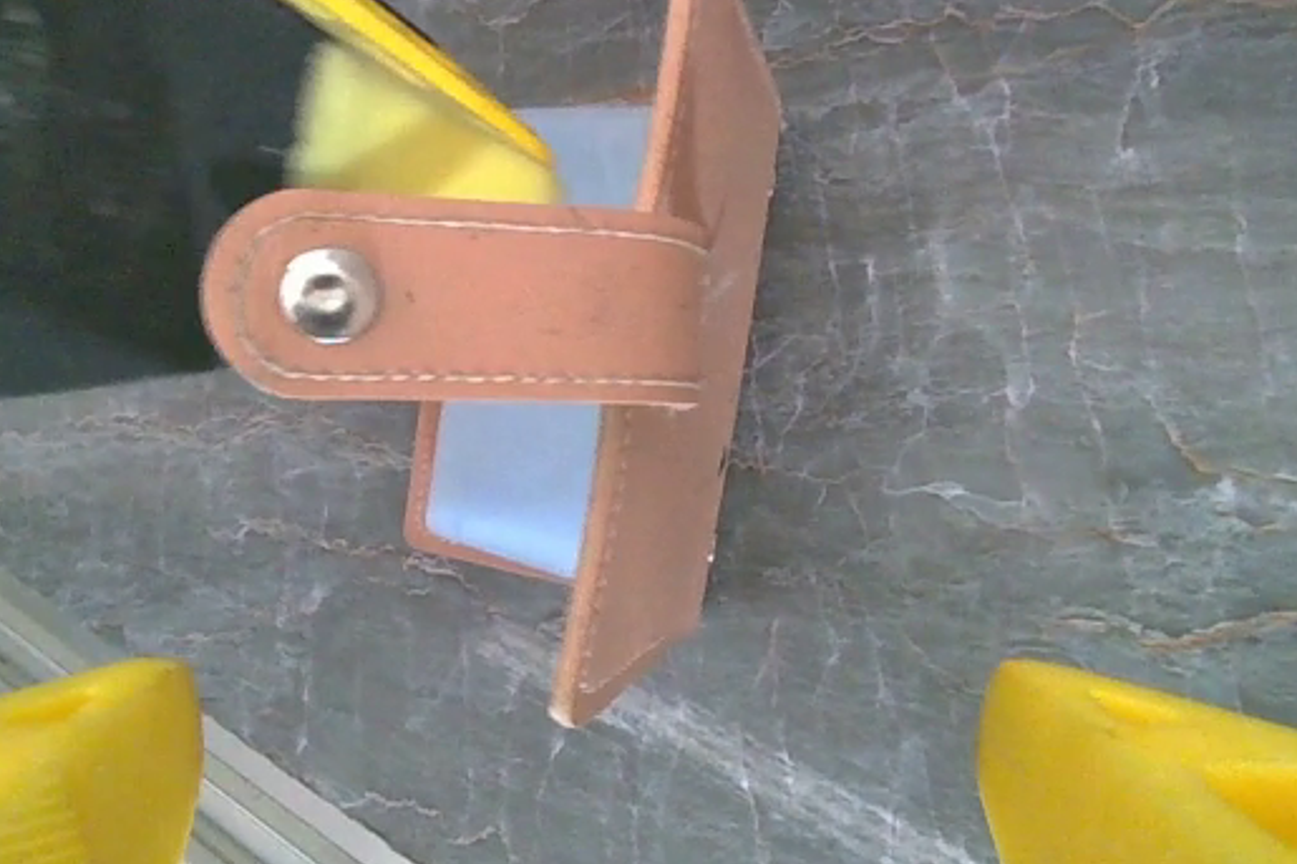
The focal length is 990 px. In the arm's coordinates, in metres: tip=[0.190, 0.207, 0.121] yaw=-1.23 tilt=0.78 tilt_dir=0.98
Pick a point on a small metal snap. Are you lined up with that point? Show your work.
Small metal snap: pixel (328, 288)
Going straight down, the gripper lands at: (883, 592)
Offset right in the picture: about -0.018 m
Offset up in the picture: about 0.039 m
Picture right, in the arm's axes = (cos(yaw), sin(yaw)) = (cos(-1.23), sin(-1.23)) = (0.334, -0.942)
Picture up, in the arm's axes = (-sin(yaw), cos(yaw)) = (0.942, 0.334)
Move = offset right * picture right + offset up * picture up = -0.018 * (0.334, -0.942) + 0.039 * (0.942, 0.334) = (0.031, 0.030) m
Goal = tip + move = (0.190, 0.207) + (0.031, 0.030) = (0.221, 0.237) m
Distance to move = sqrt(0.031^2 + 0.030^2) = 0.043 m
Lined up (within 0.02 m)? 0.043 >= 0.02, so no
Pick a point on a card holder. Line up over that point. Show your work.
Card holder: pixel (562, 343)
Going straight down, the gripper lands at: (883, 592)
Offset right in the picture: about -0.004 m
Offset up in the picture: about 0.036 m
Picture right, in the arm's axes = (cos(yaw), sin(yaw)) = (cos(-1.23), sin(-1.23)) = (0.334, -0.942)
Picture up, in the arm's axes = (-sin(yaw), cos(yaw)) = (0.942, 0.334)
Move = offset right * picture right + offset up * picture up = -0.004 * (0.334, -0.942) + 0.036 * (0.942, 0.334) = (0.033, 0.016) m
Goal = tip + move = (0.190, 0.207) + (0.033, 0.016) = (0.223, 0.223) m
Distance to move = sqrt(0.033^2 + 0.016^2) = 0.037 m
Already lined up (within 0.02 m)? 0.037 >= 0.02, so no
